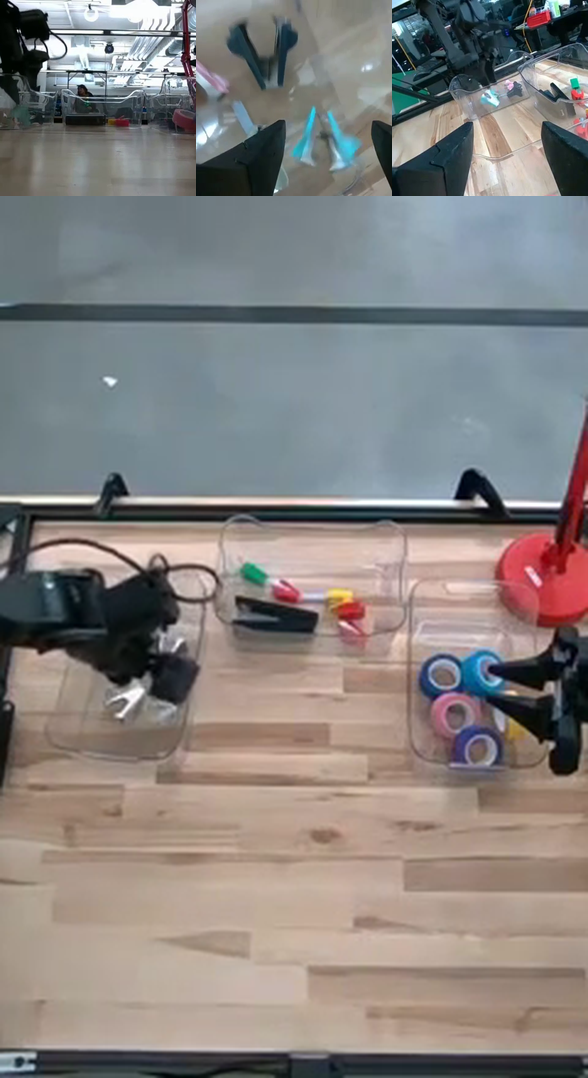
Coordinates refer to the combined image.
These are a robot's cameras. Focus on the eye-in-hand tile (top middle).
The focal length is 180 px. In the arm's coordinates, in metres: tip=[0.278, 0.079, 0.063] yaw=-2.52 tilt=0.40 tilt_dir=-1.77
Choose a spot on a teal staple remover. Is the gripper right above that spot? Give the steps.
Teal staple remover: pixel (325, 137)
Going straight down, the gripper lands at: (303, 114)
Error right in the image ≈ 0.023 m
Error up in the image ≈ -0.025 m
Image right, in the arm's axes = (cos(yaw), sin(yaw)) = (cos(-2.52), sin(-2.52)) = (-0.813, -0.582)
Image up, in the arm's axes = (-sin(yaw), cos(yaw)) = (0.582, -0.813)
Move = error right * image right + error up * image up = 0.023 * (-0.813, -0.582) + (-0.025) * (0.582, -0.813) = (-0.033, 0.007) m
Target = tip + move = (0.278, 0.079) + (-0.033, 0.007) = (0.245, 0.086) m
Distance to move = sqrt((-0.033)^2 + 0.007^2) = 0.034 m
Lined up (within 0.02 m)? 0.034 >= 0.02, so no
